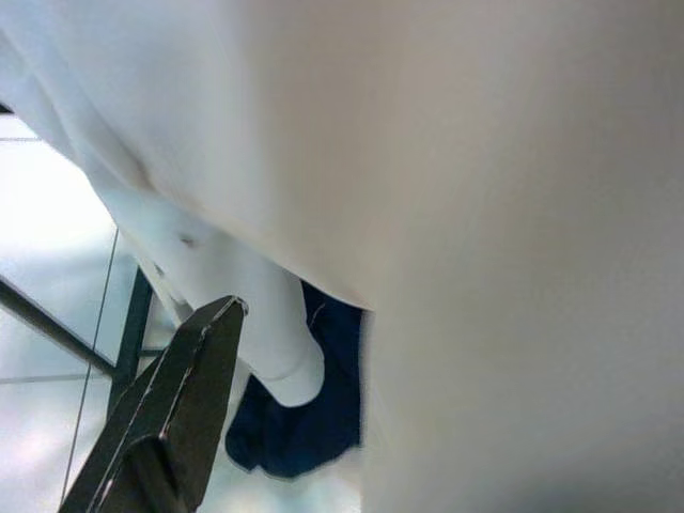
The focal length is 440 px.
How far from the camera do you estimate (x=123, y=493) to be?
0.209 ft

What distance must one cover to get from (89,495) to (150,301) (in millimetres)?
778

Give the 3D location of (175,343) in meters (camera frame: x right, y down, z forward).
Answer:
(-0.033, 0.018, 0.083)

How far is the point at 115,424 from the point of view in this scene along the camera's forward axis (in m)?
0.070

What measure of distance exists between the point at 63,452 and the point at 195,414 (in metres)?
0.796

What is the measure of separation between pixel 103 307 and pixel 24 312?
0.389 metres

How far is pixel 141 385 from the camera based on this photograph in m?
0.075

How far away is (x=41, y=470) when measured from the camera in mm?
673

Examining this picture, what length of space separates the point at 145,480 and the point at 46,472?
0.807m

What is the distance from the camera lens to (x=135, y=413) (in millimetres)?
71

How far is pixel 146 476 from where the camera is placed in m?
0.068

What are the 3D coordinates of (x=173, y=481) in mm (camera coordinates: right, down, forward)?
(-29, 39, 72)

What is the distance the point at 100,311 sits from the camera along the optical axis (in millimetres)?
789

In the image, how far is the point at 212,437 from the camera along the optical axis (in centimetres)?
8.7

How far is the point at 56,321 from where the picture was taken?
0.487 metres

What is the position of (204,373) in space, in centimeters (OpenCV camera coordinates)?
(-2.7, 2.3, 8.3)

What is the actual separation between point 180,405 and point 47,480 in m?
0.808
